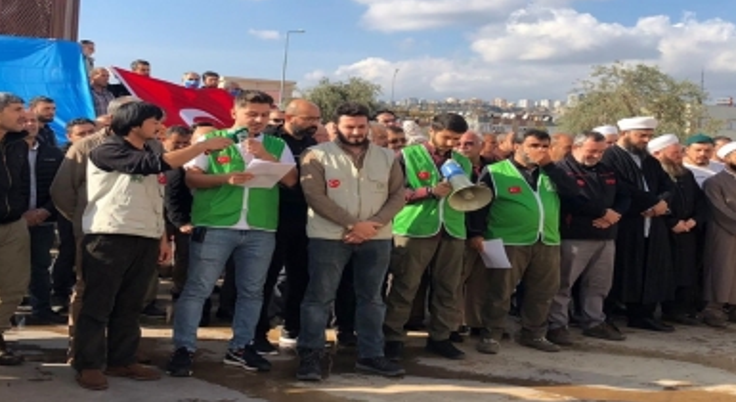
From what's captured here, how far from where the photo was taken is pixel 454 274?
6.54 m

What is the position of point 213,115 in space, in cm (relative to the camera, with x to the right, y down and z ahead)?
(-210, -115, 1125)

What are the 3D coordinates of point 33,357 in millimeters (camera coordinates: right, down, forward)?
(-2357, 1095, 5904)

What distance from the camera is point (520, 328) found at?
7.43 meters

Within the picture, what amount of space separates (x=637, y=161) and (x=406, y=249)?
2.94 m

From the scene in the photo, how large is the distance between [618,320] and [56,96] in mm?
6603

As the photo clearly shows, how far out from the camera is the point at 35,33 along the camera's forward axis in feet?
45.1

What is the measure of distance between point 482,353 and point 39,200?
12.6 ft

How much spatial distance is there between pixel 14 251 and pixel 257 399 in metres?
2.05

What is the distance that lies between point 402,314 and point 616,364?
1.71 metres

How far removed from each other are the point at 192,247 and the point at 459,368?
211 centimetres

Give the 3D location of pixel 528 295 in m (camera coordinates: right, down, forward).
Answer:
(1.33, 0.78, 7.08)

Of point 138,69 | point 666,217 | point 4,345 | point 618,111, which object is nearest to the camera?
point 4,345

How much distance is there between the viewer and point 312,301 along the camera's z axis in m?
5.81

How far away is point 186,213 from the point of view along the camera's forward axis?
6010 millimetres

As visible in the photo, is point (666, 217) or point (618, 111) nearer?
point (666, 217)

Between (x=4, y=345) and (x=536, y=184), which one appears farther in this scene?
(x=536, y=184)

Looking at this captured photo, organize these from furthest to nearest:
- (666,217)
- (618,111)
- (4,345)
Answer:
(618,111), (666,217), (4,345)

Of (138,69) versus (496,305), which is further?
(138,69)

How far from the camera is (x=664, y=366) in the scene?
6550mm

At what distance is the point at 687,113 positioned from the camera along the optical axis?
48786 mm

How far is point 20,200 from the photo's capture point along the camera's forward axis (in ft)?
19.0

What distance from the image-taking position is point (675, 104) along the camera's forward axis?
4842 centimetres
